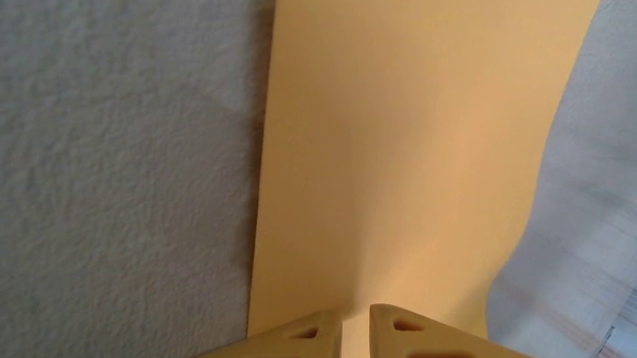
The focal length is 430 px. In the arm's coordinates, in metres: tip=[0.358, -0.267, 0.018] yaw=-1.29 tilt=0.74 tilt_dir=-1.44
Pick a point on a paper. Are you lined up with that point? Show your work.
Paper: at (428, 43)
Going straight down, the gripper lands at: (346, 319)
Error right in the picture ~ 0.017 m
Error up in the picture ~ 0.058 m
Picture right, in the arm's axes = (cos(yaw), sin(yaw)) = (cos(-1.29), sin(-1.29)) = (0.277, -0.961)
Picture up, in the arm's axes = (-sin(yaw), cos(yaw)) = (0.961, 0.277)
Move = error right * picture right + error up * picture up = 0.017 * (0.277, -0.961) + 0.058 * (0.961, 0.277) = (0.060, 0.000) m
Goal = tip + move = (0.358, -0.267) + (0.060, 0.000) = (0.418, -0.267) m
Distance to move = sqrt(0.060**2 + 0.000**2) = 0.060 m
Lined up (within 0.02 m)? 0.060 >= 0.02, so no
